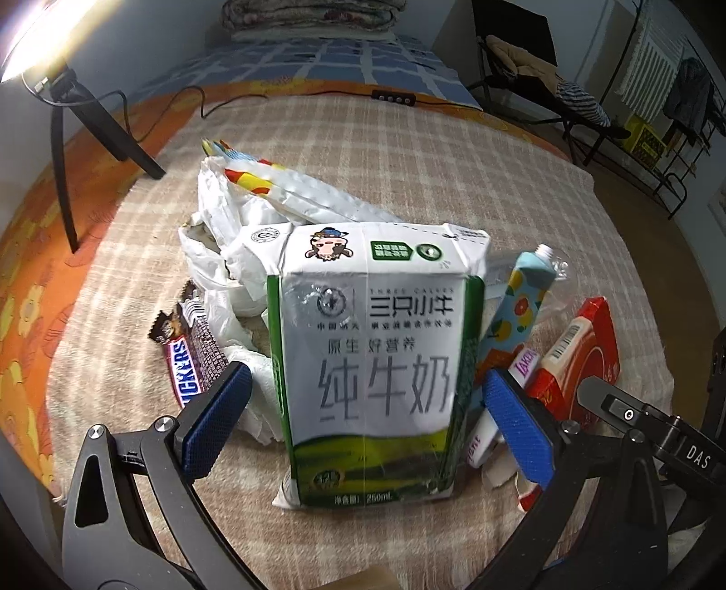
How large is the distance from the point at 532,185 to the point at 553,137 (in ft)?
5.244

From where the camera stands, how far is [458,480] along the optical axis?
0.130m

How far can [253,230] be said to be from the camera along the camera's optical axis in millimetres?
100

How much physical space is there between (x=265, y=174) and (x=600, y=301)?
261mm

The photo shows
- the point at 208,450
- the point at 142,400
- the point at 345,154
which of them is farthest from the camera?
the point at 345,154

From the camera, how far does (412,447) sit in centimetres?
10.0

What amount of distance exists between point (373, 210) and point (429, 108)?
304 millimetres

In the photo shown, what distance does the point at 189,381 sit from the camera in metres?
0.120

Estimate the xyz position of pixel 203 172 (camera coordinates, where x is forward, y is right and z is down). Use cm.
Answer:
(14.3, -9.9, -7.1)

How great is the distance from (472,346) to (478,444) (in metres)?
0.058

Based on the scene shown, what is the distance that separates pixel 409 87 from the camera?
1.572 ft

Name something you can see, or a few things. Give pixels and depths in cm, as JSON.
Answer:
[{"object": "checked blanket", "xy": [454, 159], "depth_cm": 28.7}, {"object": "blue tube", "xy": [517, 307], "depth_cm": 13.1}, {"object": "milk carton", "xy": [372, 358], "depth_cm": 9.3}, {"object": "red box", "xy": [585, 353], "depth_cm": 13.9}]

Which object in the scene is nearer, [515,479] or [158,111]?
[515,479]

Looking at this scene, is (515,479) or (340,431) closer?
(340,431)

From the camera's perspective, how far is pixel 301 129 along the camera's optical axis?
277 mm

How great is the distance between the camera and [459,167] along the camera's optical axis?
0.919ft

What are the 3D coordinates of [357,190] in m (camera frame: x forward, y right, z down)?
(0.233, -0.006, -0.084)

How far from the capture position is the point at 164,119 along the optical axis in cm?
30.6
